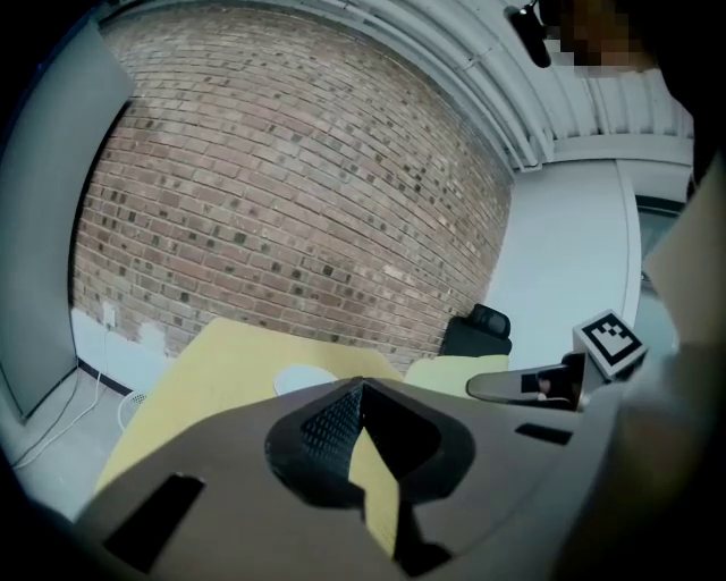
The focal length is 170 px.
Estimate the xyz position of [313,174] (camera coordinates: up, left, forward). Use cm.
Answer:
(51.2, 21.4, 64.0)

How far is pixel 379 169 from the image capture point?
2.445 feet

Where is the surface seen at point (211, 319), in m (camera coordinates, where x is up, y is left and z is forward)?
(-0.118, 0.657, 0.595)

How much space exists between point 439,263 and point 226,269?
1133mm

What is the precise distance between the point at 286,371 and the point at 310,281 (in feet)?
1.473

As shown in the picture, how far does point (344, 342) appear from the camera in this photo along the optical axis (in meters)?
0.877

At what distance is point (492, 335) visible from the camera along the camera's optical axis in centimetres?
105.7

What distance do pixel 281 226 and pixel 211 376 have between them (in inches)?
23.17

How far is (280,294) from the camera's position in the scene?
700mm

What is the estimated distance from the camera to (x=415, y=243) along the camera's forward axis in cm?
91.9

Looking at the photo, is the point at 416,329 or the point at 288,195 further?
the point at 416,329

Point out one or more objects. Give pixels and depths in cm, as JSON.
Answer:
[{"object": "plate", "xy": [301, 381], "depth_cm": 34.7}]

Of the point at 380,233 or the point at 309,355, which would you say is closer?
the point at 309,355

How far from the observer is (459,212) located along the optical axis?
1.017 m

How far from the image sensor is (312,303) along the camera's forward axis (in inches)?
30.09

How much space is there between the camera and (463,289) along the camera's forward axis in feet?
3.885

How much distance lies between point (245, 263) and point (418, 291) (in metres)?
0.903

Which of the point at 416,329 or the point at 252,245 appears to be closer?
the point at 252,245
